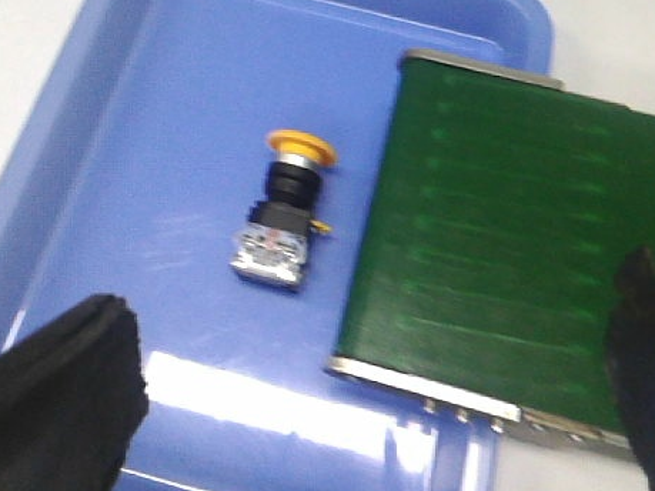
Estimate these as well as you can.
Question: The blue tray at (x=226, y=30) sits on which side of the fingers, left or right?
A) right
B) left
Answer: B

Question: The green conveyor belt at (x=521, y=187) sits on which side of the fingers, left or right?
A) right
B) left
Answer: A

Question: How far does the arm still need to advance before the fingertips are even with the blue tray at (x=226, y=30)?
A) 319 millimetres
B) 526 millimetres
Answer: A

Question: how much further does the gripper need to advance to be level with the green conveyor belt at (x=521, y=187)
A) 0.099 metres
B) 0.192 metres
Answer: B

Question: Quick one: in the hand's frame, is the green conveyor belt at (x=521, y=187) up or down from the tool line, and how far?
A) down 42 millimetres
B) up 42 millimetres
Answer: A

